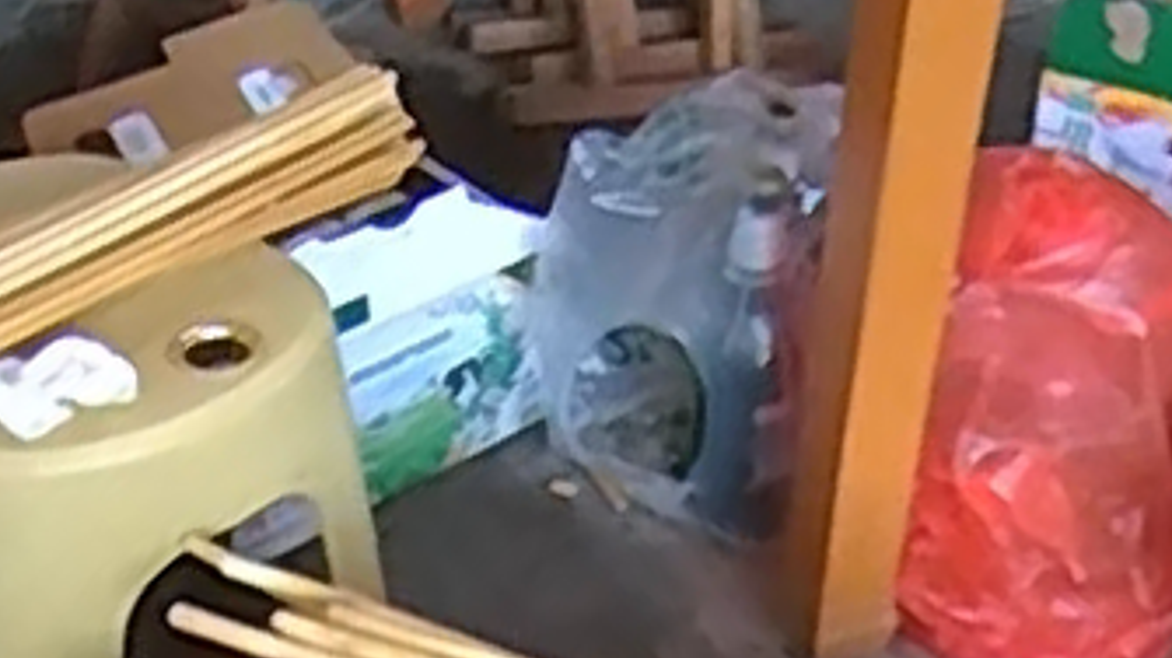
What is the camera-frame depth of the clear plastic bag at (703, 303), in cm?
127.5
